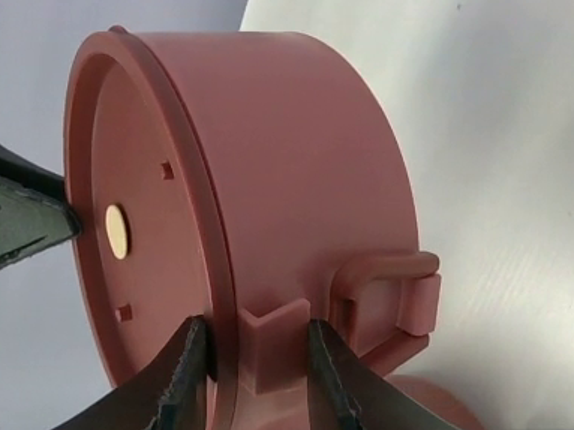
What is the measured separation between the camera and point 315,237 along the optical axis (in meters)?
0.148

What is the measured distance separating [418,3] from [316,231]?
0.337m

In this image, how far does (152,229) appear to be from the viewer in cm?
19.6

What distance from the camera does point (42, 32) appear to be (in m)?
0.558

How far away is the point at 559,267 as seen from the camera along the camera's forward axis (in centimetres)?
34.2

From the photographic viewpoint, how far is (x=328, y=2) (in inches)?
20.17

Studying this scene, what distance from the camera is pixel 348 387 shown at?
0.095 metres

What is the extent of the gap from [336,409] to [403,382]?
337 mm

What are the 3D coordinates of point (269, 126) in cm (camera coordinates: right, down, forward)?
(-0.5, -2.2, 14.9)

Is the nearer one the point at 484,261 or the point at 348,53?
the point at 484,261

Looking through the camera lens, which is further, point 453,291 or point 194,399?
point 453,291

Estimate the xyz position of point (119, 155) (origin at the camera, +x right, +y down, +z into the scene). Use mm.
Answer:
(-60, -21, 210)

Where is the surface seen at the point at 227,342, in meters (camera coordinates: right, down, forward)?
(-0.014, 0.030, 0.137)

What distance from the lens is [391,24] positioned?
1.490 ft

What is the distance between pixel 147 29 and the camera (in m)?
0.612

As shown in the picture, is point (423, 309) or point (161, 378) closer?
point (161, 378)

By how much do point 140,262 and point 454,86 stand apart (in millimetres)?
278

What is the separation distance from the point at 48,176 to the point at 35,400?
1.977ft

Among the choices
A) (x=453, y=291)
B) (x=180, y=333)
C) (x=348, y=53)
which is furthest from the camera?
(x=348, y=53)

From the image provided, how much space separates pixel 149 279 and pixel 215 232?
0.258 feet

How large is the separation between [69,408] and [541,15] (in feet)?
2.450

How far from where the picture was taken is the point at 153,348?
21.1 centimetres

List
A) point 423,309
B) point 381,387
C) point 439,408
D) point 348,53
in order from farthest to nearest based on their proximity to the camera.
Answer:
point 348,53 → point 439,408 → point 423,309 → point 381,387
